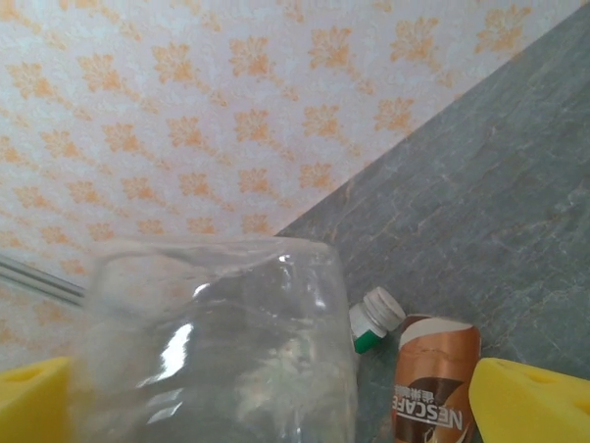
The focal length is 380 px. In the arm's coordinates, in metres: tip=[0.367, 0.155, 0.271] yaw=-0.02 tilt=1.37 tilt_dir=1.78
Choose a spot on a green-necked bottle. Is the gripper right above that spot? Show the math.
Green-necked bottle: at (373, 318)
Spot straight below the gripper: below the picture
Gap right in the picture ≈ -0.104 m
Gap up in the picture ≈ 0.160 m
Picture right, in the arm's axes = (cos(yaw), sin(yaw)) = (cos(-0.02), sin(-0.02)) = (1.000, -0.020)
Picture up, in the arm's axes = (-sin(yaw), cos(yaw)) = (0.020, 1.000)
Move = gap right · picture right + gap up · picture up = -0.104 · (1.000, -0.020) + 0.160 · (0.020, 1.000) = (-0.101, 0.162) m
New position = tip + move = (0.367, 0.155) + (-0.101, 0.162) = (0.266, 0.317) m
Length of the move = √((-0.101)² + 0.162²) = 0.191 m
Lined up (within 0.02 m)? 0.191 ≥ 0.02, so no
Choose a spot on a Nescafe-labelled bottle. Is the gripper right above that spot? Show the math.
Nescafe-labelled bottle: at (433, 393)
Spot straight below the gripper: below the picture
Gap right in the picture ≈ -0.061 m
Gap up in the picture ≈ 0.072 m
Picture right, in the arm's axes = (cos(yaw), sin(yaw)) = (cos(-0.02), sin(-0.02)) = (1.000, -0.020)
Picture up, in the arm's axes = (-sin(yaw), cos(yaw)) = (0.020, 1.000)
Move = gap right · picture right + gap up · picture up = -0.061 · (1.000, -0.020) + 0.072 · (0.020, 1.000) = (-0.060, 0.073) m
New position = tip + move = (0.367, 0.155) + (-0.060, 0.073) = (0.307, 0.228) m
Length of the move = √((-0.060)² + 0.073²) = 0.094 m
Lined up (within 0.02 m)? 0.094 ≥ 0.02, so no
